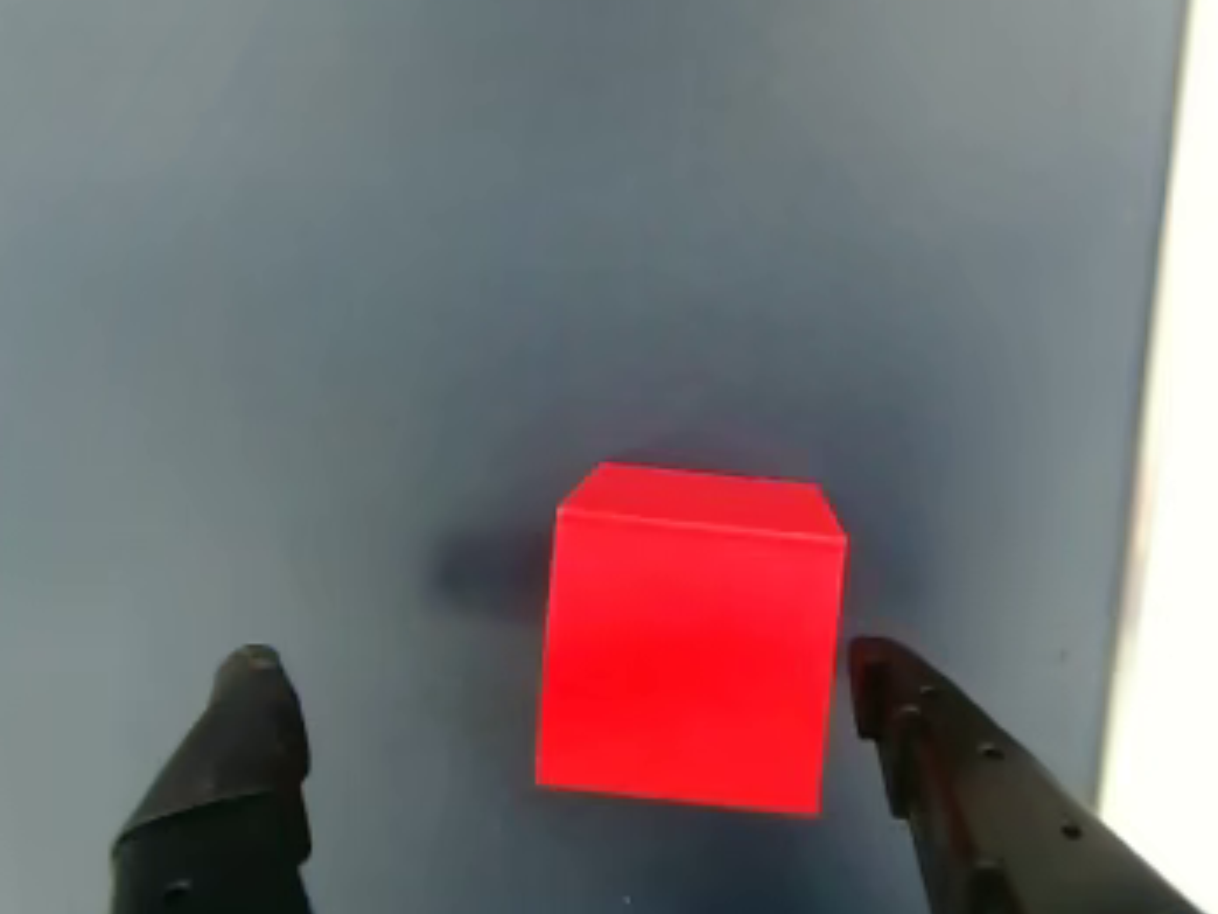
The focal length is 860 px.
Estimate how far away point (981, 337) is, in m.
0.173
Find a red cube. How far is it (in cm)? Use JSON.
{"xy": [698, 583], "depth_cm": 12.9}
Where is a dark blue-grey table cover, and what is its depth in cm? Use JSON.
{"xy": [278, 57], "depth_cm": 17.3}
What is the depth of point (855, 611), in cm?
17.4
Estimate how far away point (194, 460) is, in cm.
17.5
